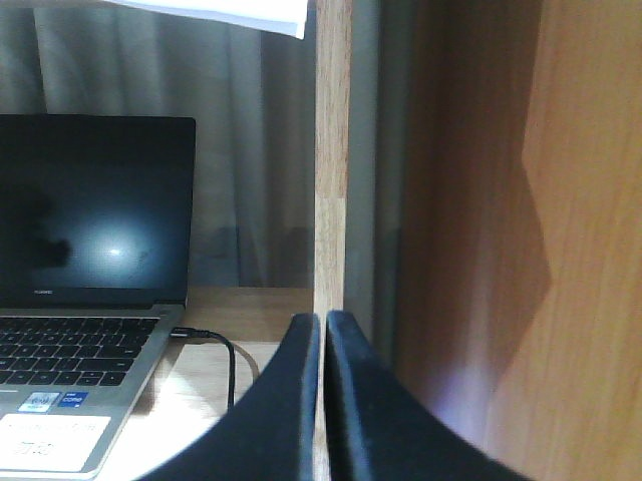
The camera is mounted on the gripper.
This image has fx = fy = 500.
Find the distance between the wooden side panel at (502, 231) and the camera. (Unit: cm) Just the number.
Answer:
40.4
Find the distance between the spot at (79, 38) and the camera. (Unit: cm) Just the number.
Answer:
60.6
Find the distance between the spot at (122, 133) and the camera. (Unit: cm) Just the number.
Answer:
57.1
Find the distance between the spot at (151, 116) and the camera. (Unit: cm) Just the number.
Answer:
62.0
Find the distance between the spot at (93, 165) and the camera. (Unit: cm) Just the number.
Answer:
56.0
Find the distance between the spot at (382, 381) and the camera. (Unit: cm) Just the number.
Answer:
8.6
